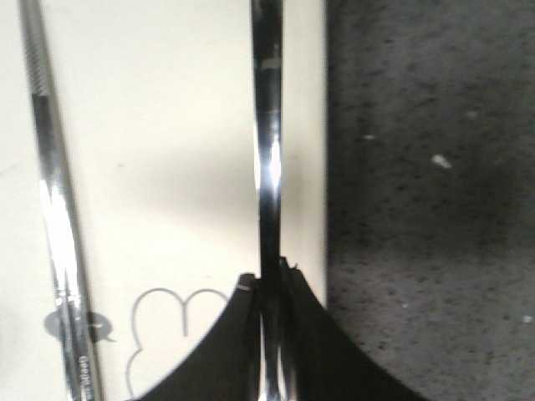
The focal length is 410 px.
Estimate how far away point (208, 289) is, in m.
0.186
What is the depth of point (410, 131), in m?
0.169
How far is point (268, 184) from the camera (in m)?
0.093
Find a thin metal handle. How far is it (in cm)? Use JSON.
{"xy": [56, 192], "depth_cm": 18.2}
